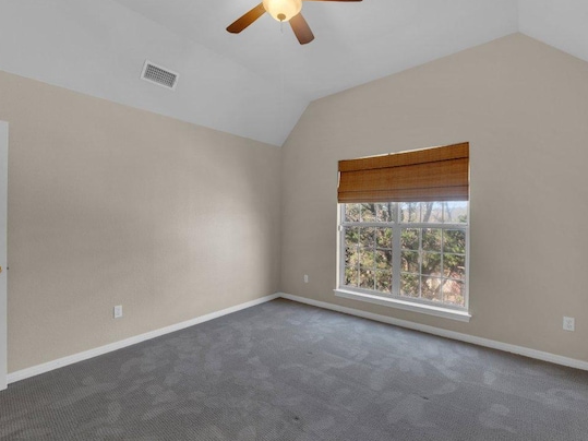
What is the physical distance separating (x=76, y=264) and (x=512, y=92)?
14.1 ft

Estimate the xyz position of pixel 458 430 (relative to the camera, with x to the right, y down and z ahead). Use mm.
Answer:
(993, 1271, 1875)

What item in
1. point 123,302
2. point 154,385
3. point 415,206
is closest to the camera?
point 154,385

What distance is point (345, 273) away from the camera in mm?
4183

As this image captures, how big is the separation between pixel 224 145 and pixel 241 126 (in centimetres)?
36

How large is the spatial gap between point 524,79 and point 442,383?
9.13 ft

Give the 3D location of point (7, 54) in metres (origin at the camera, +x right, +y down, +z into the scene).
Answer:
(-2.13, -1.23, 2.13)

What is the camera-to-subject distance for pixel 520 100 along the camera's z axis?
2.86 m

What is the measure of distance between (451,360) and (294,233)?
2.54 m

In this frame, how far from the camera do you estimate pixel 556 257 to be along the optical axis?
274 centimetres

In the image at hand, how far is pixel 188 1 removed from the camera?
229 centimetres

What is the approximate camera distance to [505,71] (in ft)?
9.55

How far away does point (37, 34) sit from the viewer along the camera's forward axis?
213cm

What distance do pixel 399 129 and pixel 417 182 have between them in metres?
0.66

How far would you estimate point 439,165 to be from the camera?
3294 millimetres

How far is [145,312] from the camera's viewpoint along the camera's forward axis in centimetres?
311

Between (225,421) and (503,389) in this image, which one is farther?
(503,389)

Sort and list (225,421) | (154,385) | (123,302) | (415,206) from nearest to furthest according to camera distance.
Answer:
(225,421) < (154,385) < (123,302) < (415,206)

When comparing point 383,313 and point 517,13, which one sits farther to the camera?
point 383,313

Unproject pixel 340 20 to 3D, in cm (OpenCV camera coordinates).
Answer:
(40, -175, 262)

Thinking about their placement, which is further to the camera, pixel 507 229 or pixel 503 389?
pixel 507 229

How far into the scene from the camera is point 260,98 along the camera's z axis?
12.4 feet

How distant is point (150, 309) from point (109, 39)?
2.54m
